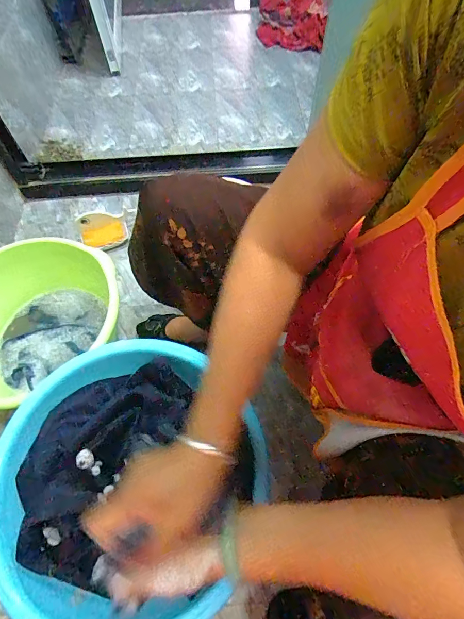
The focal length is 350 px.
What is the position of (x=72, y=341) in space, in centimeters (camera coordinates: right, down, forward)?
(-37.2, 7.5, 82.6)

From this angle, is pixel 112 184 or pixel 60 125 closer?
pixel 112 184

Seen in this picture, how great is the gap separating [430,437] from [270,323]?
208 millimetres

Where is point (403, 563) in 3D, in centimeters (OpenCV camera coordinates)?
(12.3, 18.3, 26.1)

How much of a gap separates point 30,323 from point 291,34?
1.519m

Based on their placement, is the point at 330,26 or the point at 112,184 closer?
the point at 112,184

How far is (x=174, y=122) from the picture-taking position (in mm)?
1227

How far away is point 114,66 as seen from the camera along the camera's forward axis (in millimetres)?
1316

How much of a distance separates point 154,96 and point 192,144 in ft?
0.939

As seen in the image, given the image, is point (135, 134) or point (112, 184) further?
point (135, 134)

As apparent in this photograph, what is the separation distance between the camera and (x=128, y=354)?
0.543 meters

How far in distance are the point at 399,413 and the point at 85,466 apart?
1.269ft

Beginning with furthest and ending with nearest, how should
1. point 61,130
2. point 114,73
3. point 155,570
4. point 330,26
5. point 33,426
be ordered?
point 330,26
point 114,73
point 61,130
point 33,426
point 155,570

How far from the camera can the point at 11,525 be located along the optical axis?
44.4 centimetres

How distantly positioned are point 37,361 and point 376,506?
752 mm

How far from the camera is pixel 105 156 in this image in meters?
1.169

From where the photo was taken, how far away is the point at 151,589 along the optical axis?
0.293 meters

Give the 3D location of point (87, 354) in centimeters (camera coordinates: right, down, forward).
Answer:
(-22.1, 6.9, 54.1)

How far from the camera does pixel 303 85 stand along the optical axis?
1.347 meters

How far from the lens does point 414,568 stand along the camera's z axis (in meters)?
0.256

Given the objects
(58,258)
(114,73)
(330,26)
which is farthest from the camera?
(330,26)

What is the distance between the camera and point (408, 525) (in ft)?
0.915

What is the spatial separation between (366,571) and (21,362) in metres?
0.787
